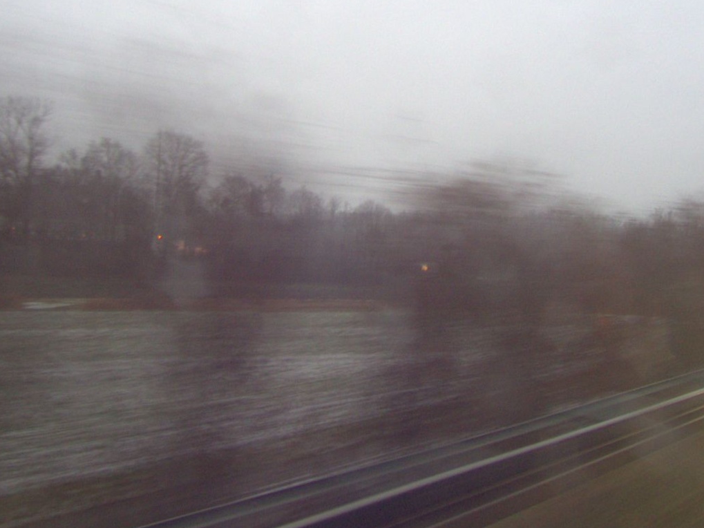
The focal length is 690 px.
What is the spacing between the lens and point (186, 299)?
17.9 feet

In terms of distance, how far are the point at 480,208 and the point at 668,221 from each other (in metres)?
8.53

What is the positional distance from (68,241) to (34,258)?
46cm

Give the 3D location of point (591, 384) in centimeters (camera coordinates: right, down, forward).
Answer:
(354, 171, 1044)

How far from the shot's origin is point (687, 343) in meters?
13.7

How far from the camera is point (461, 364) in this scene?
7.58 metres

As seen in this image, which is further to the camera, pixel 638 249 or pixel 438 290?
pixel 638 249

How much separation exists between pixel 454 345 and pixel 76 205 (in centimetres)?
454

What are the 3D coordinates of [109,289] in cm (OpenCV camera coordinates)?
(-177, 18, 490)

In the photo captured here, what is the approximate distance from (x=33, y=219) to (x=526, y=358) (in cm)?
602

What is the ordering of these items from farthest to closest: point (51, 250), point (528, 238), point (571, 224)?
point (571, 224)
point (528, 238)
point (51, 250)

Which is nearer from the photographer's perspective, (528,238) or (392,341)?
(392,341)

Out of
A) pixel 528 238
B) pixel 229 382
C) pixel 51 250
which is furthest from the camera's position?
pixel 229 382

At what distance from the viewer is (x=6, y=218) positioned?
4503 mm

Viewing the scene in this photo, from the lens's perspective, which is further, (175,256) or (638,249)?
(638,249)

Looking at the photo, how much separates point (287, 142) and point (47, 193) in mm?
2874

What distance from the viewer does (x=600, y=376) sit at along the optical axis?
10.4 meters

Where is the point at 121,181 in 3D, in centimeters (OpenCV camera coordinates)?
(-186, -64, 543)

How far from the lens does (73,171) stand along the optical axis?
4.97 meters

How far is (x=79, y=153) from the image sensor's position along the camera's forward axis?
518 cm

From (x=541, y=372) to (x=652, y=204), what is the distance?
27.6 feet

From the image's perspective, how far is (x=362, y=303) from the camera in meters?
7.60

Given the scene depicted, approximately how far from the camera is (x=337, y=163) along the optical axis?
722 cm
